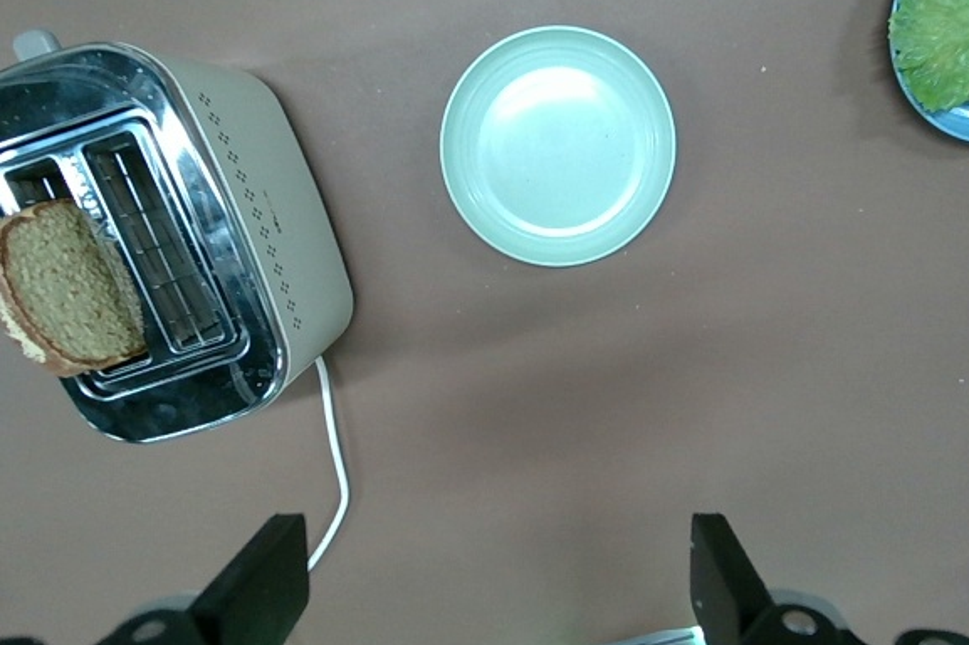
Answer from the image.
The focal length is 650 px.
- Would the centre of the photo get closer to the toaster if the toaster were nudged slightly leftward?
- No
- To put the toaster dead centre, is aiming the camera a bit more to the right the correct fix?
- No
